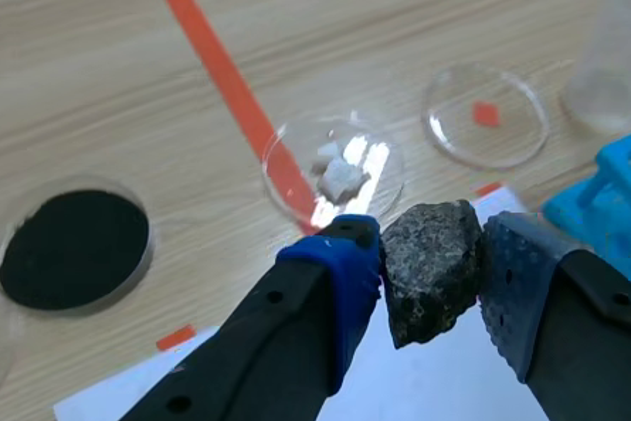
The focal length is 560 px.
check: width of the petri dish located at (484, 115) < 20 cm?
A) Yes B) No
A
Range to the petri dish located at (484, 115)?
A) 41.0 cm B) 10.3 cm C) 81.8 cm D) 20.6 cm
A
